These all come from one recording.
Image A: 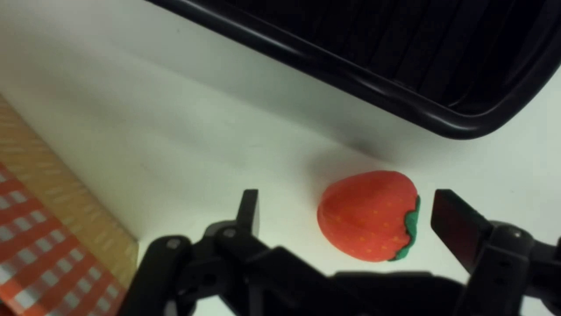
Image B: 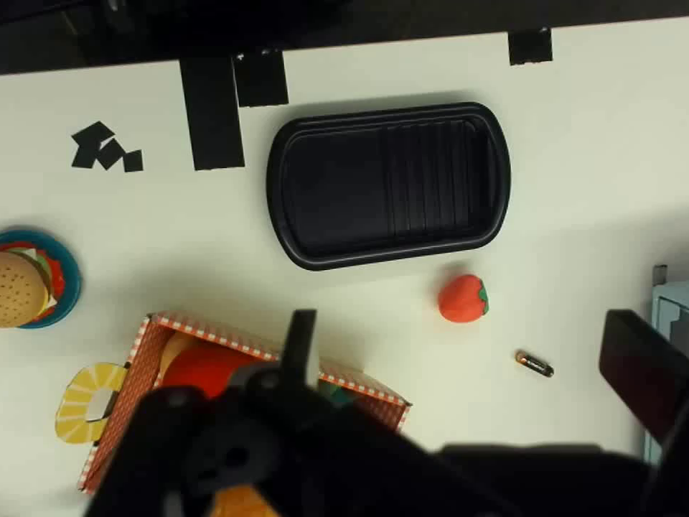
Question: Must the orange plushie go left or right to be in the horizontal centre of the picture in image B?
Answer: Left

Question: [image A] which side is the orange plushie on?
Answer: Right

